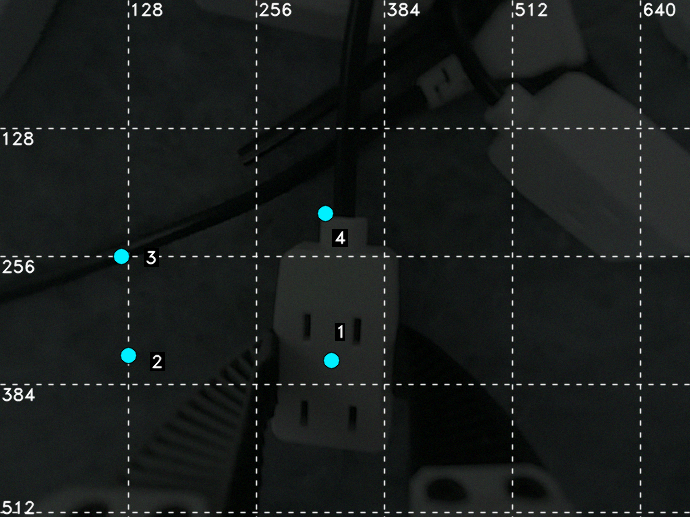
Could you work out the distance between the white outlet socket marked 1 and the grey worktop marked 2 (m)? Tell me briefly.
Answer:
Just about 0.060 m.
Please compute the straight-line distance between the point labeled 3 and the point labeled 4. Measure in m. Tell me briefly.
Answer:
My estimate is 0.052 m.
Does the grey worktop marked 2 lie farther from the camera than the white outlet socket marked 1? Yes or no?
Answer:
yes
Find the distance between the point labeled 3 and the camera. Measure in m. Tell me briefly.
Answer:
Roughly 0.122 m from the viewpoint.
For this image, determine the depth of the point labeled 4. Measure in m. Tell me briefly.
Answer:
Somewhere near 0.127 m.
